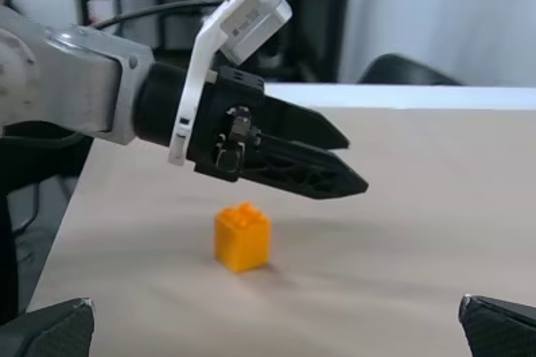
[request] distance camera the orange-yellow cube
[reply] 35.9 cm
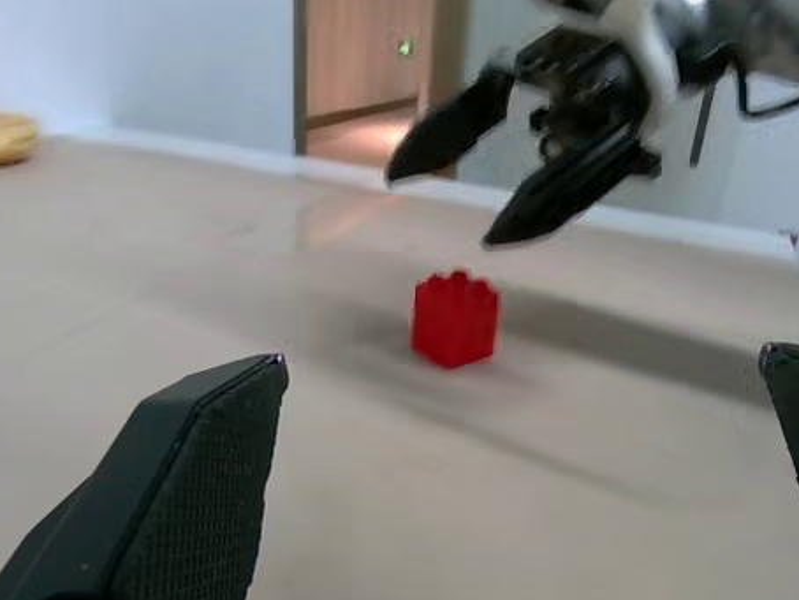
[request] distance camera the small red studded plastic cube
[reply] 32.7 cm
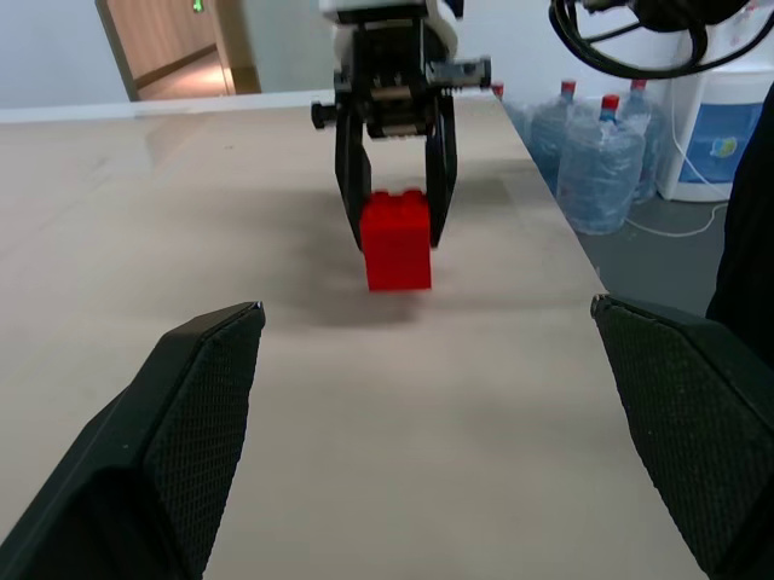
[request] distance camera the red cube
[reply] 22.2 cm
